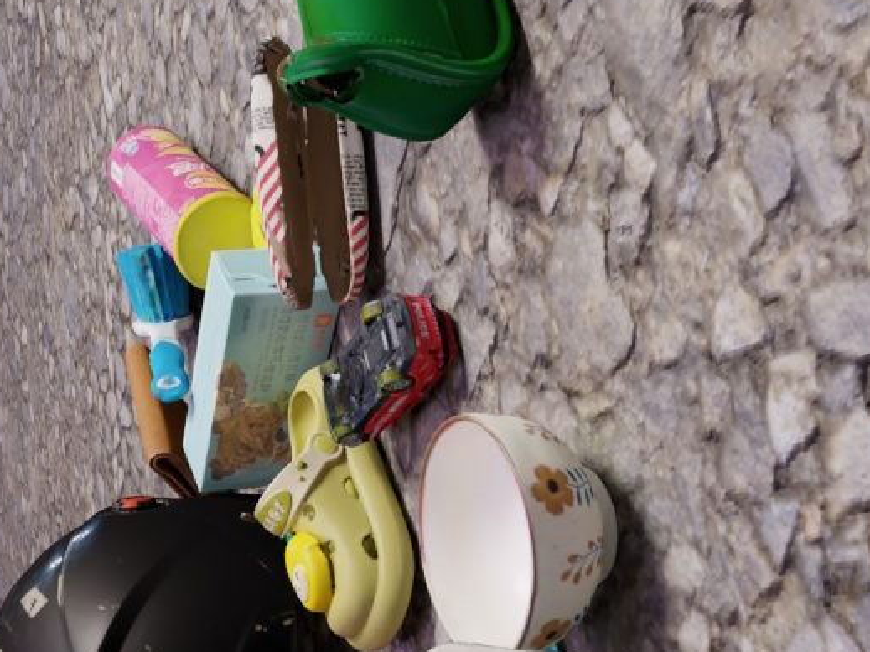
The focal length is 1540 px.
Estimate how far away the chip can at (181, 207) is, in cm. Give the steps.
Edges: (126, 131), (228, 250)
True size parallel to the image plane ~ 11.7 cm
Size in the image = sqrt((228 - 126)**2 + (250 - 131)**2) = 157 px
Depth = focal length * true size / size in the image = 1540 * 11.7 / 157 = 114.8 cm
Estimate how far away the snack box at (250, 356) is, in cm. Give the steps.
Edges: (264, 250), (227, 490)
True size parallel to the image plane ~ 16.1 cm
Size in the image = sqrt((264 - 227)**2 + (490 - 250)**2) = 243 px
Depth = focal length * true size / size in the image = 1540 * 16.1 / 243 = 102.0 cm
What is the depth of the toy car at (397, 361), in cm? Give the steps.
Edges: (446, 313), (331, 429)
True size parallel to the image plane ~ 9.1 cm
Size in the image = sqrt((446 - 331)**2 + (429 - 313)**2) = 163 px
Depth = focal length * true size / size in the image = 1540 * 9.1 / 163 = 86.0 cm
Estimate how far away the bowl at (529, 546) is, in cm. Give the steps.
Edges: (517, 416), (517, 649)
True size parallel to the image plane ~ 10.6 cm
Size in the image = 649 - 416 = 233 px
Depth = focal length * true size / size in the image = 1540 * 10.6 / 233 = 70.1 cm
